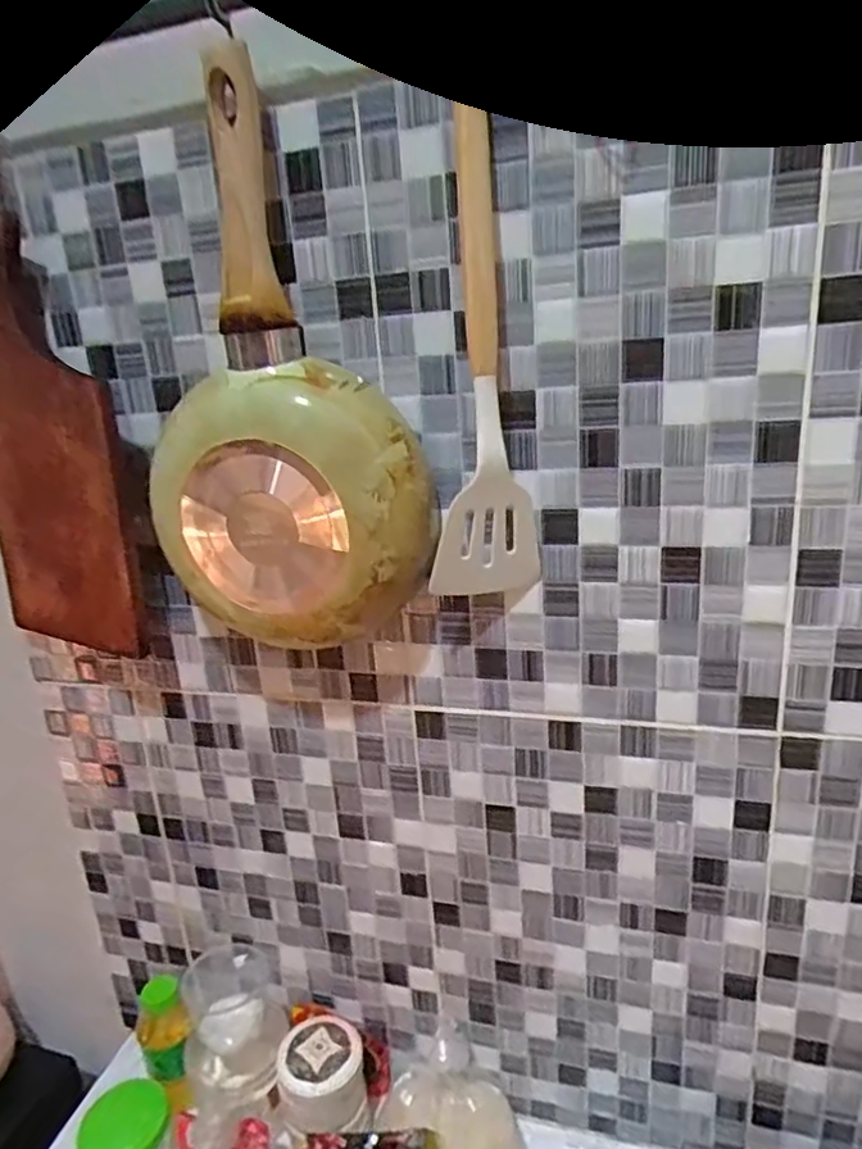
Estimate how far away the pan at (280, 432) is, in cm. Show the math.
Edge pixels: (206, 53), (430, 568)
Actual size ≈ 34.6 cm
Size in the image = √((430 − 206)² + (568 − 53)²) = 562 px
Focal length ≈ 720 px
Depth = focal length × actual size ÷ size in the image = 720 × 34.6 ÷ 562 = 44.3 cm
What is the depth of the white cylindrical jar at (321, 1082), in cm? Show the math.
Edge pixels: (321, 1014), (321, 1134)
Actual size ≈ 10.3 cm
Size in the image = 1134 − 1014 = 120 px
Depth = focal length × actual size ÷ size in the image = 720 × 10.3 ÷ 120 = 61.8 cm
